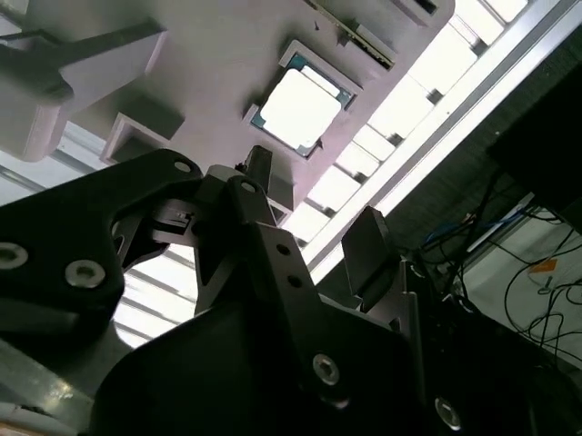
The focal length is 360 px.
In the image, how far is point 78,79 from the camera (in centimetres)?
14.2

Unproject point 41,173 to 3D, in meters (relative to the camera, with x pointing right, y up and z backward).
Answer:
(-0.198, 0.033, -0.284)

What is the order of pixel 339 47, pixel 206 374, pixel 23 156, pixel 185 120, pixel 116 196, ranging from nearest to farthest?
pixel 206 374 < pixel 116 196 < pixel 23 156 < pixel 339 47 < pixel 185 120

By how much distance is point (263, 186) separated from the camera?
0.13 m

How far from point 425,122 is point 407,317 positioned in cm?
20.6

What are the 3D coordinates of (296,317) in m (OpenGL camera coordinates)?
(0.001, -0.021, -0.073)

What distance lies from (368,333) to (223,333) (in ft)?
0.12

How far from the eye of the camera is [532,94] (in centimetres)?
105.9

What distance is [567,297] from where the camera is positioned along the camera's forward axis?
133.2cm

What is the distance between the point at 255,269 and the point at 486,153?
4.181 feet

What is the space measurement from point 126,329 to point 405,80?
14.17 inches

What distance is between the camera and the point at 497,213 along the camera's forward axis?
1270 millimetres

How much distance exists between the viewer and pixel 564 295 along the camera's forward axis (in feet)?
4.35

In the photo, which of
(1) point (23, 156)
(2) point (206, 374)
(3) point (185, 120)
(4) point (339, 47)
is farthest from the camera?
(3) point (185, 120)

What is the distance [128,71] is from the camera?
0.658 ft

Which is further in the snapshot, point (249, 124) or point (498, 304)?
point (498, 304)

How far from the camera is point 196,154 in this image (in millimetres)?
270

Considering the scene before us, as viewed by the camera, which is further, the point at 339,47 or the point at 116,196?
the point at 339,47

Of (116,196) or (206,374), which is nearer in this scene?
(206,374)

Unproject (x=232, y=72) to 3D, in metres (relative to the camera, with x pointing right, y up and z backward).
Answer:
(-0.038, 0.095, -0.238)

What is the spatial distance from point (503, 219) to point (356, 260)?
41.18 inches

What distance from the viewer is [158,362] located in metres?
0.06

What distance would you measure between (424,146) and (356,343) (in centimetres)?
22.6
